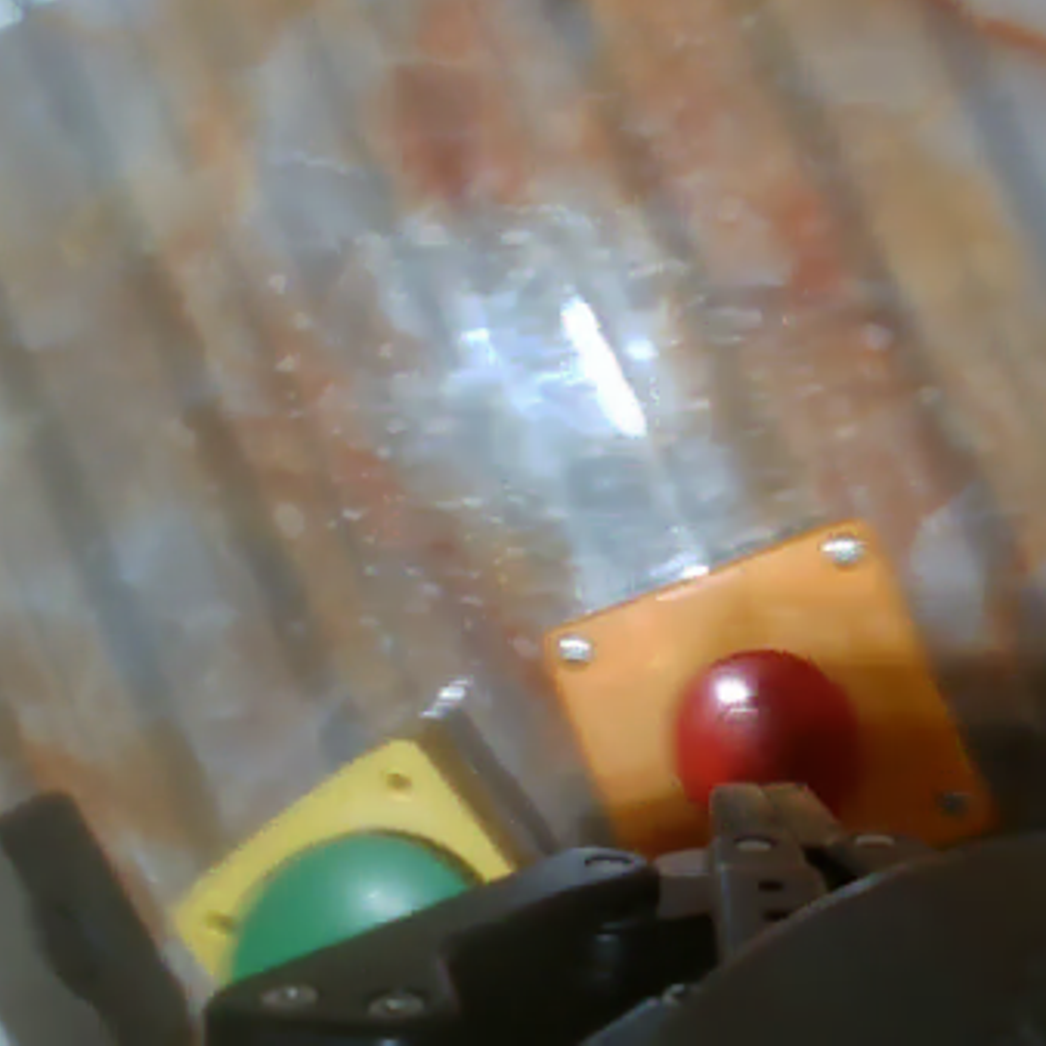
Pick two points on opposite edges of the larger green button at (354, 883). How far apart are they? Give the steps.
Real span ≈ 4.6 cm
Endpoints: (235, 931), (436, 851)
Span in pixels = √((436 − 235)² + (931 − 851)²) = 216 px
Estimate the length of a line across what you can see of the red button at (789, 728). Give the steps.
Real span ≈ 3.7 cm
Endpoints: (676, 728), (855, 728)
Span in pixels = 855 − 676 = 179 px
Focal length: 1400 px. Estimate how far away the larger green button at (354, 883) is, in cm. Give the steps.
Distance = focal length × real span ÷ span in pixels = 1400 × 4.6 ÷ 216 = 29.8 cm
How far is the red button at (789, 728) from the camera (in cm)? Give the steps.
Distance = focal length × real span ÷ span in pixels = 1400 × 3.7 ÷ 179 = 28.9 cm
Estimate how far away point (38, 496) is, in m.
0.39
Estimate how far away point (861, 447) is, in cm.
37.2
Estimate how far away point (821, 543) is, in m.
0.31
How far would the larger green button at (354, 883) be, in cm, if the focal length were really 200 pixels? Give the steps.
Distance = focal length × real span ÷ span in pixels = 200 × 4.6 ÷ 216 = 4.3 cm
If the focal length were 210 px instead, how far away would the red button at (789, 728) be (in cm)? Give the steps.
Distance = focal length × real span ÷ span in pixels = 210 × 3.7 ÷ 179 = 4.3 cm
